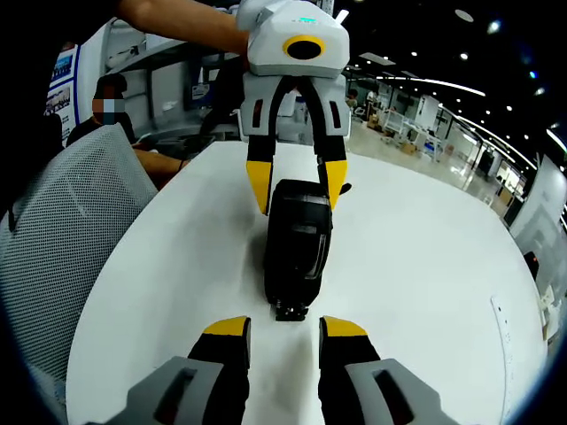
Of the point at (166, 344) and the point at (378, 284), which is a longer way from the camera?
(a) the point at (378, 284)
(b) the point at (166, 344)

(a) the point at (378, 284)

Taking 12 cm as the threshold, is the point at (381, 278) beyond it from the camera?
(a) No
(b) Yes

(b) Yes

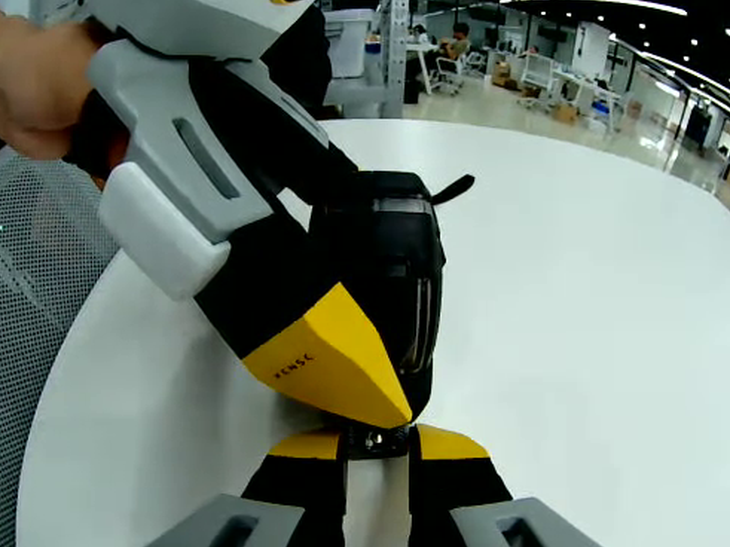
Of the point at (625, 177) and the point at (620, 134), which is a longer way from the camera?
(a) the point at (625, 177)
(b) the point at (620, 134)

(b) the point at (620, 134)

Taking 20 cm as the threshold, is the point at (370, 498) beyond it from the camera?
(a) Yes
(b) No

(b) No

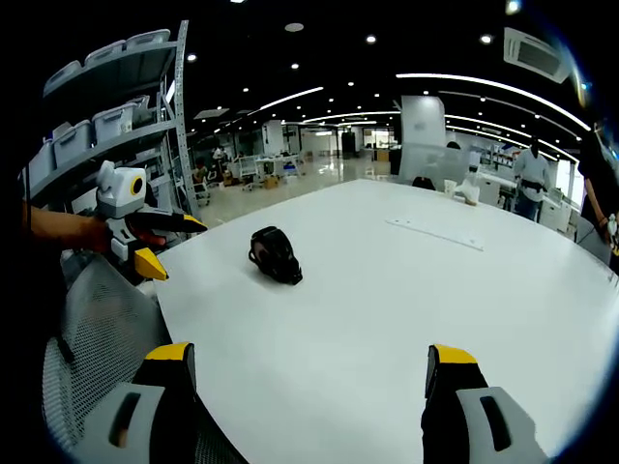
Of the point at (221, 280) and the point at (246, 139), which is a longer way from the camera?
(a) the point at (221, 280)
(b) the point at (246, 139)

(b) the point at (246, 139)

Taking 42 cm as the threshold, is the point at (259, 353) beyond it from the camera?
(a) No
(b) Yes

(a) No

